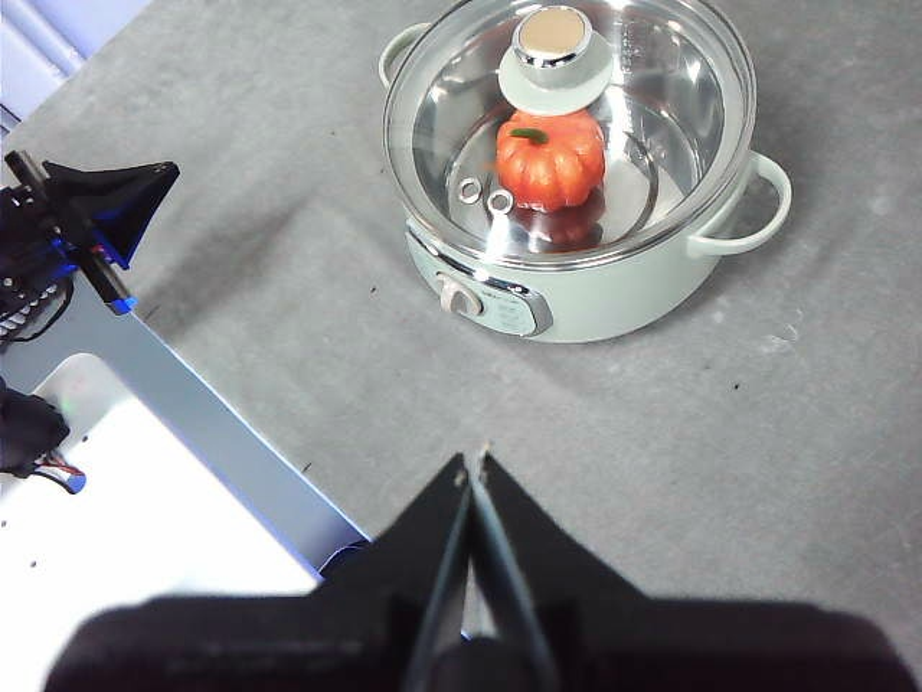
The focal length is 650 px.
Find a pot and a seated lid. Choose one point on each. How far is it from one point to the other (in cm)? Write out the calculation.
Pot: at (605, 296), depth ~ 41.4 cm
Seated lid: at (569, 130), depth ~ 44.5 cm
Offset across the image ~ 11.7 cm
Depth offset = 44.5 - 41.4 = 3.1 cm
Distance = sqrt(offset across the image**2 + depth offset**2) = sqrt(11.7**2 + 3.1**2) = 12.1 cm
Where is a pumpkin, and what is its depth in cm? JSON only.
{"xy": [548, 160], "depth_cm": 44.8}
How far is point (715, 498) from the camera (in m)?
0.447
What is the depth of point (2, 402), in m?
0.496
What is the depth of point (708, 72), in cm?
43.2
